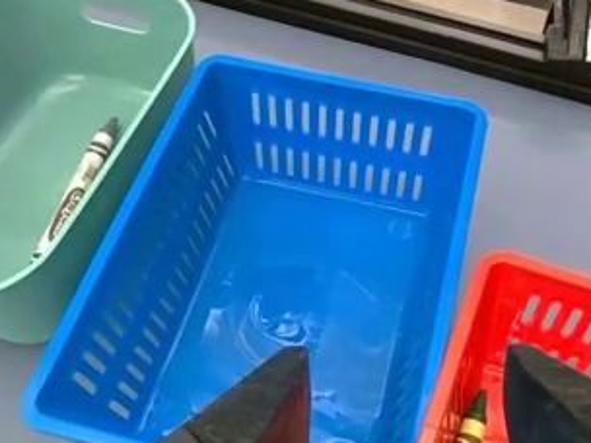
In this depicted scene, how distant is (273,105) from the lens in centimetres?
25.9

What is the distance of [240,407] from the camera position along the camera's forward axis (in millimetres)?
79

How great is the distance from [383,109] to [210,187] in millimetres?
77

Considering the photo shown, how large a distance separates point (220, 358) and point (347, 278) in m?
0.059

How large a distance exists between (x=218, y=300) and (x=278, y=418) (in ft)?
0.593

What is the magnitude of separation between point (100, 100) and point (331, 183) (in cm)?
12.5

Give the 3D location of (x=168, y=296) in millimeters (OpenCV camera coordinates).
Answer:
(-47, 29, 242)

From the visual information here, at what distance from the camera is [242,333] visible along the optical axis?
0.248 metres

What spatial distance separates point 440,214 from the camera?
248mm

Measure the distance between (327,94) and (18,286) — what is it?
0.128 meters

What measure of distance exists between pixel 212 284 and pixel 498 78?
17.7 cm

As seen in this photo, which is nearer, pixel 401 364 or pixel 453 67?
pixel 401 364

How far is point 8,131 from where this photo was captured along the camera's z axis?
1.008ft

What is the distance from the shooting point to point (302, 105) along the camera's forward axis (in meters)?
0.255

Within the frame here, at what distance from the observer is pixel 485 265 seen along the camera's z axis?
194mm

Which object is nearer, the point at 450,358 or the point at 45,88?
the point at 450,358

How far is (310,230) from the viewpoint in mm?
272

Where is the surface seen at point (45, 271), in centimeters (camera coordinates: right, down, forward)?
(-7.9, 1.6, 21.0)

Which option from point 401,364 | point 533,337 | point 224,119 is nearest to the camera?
point 533,337

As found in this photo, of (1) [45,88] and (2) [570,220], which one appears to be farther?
(1) [45,88]

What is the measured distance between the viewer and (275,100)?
25.7 centimetres

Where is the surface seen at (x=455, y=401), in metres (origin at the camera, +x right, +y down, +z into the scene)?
(0.050, 0.056, 0.188)

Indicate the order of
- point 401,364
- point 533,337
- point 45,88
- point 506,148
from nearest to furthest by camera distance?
point 533,337 → point 401,364 → point 506,148 → point 45,88
